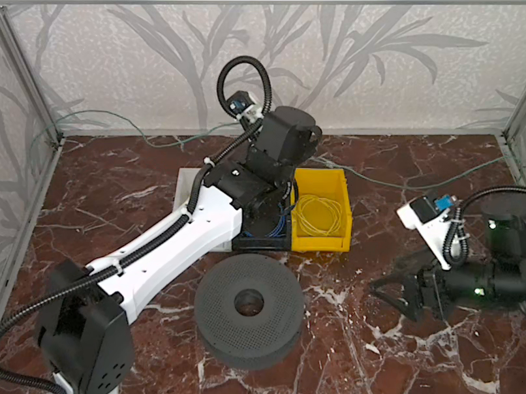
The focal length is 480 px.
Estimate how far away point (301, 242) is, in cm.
99.3
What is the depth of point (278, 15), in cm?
103.3
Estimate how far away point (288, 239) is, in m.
0.980
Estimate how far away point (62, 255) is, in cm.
101.7
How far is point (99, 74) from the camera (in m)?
1.139
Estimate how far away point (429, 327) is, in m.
0.913
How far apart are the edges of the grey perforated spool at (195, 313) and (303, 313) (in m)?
0.194
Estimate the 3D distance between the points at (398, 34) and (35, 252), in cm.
92.0
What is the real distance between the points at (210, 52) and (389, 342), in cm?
72.0
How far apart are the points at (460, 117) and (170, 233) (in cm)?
98.6
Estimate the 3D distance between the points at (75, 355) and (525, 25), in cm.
108.1
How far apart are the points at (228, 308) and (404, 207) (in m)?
0.412
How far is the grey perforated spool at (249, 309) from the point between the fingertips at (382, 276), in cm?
34.7
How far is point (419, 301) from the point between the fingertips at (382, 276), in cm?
9.8
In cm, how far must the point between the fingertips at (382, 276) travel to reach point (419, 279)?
10.4
